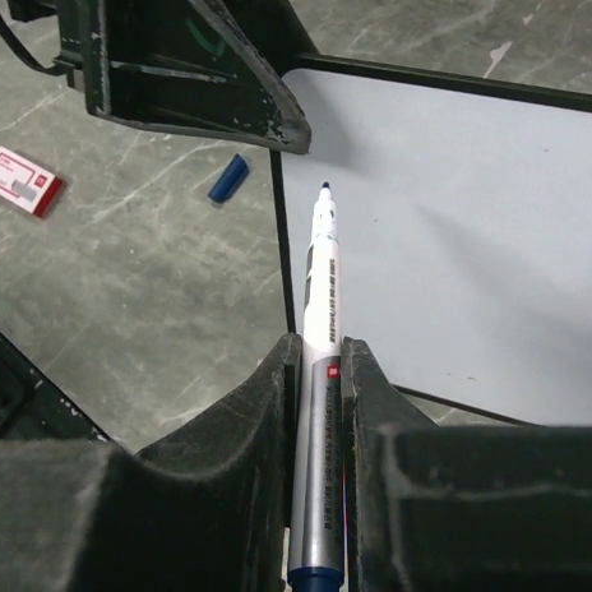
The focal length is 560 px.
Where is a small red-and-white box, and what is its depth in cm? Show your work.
Location: (21, 183)
Edges: (8, 201), (32, 162)
Apparent span = sqrt((32 - 8)**2 + (201 - 162)**2) = 46 px
Real span ~ 3.8 cm
Depth = focal length * real span / apparent span = 560 * 3.8 / 46 = 46.3 cm
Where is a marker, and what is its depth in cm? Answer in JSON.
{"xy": [320, 292], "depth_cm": 14.8}
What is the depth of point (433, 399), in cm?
37.1
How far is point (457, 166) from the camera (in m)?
0.248
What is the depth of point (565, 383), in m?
0.318
